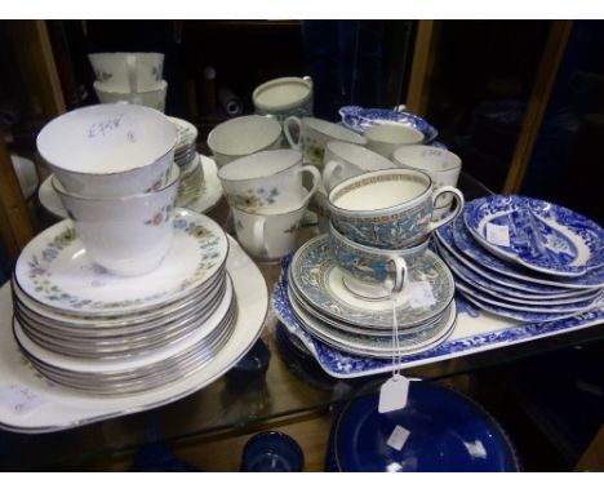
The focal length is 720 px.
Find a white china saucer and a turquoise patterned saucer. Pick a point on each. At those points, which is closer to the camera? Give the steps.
White china saucer: at (110, 292), depth ≈ 48.7 cm
Turquoise patterned saucer: at (367, 312), depth ≈ 54.6 cm
Depths: 48.7 < 54.6
Closer: white china saucer
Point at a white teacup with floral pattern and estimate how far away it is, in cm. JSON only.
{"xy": [110, 150], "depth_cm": 50.9}
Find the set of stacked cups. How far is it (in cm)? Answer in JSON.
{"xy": [116, 182], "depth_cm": 44.7}
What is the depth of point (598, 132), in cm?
72.6
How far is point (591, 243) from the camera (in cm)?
62.1
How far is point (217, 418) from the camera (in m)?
0.537
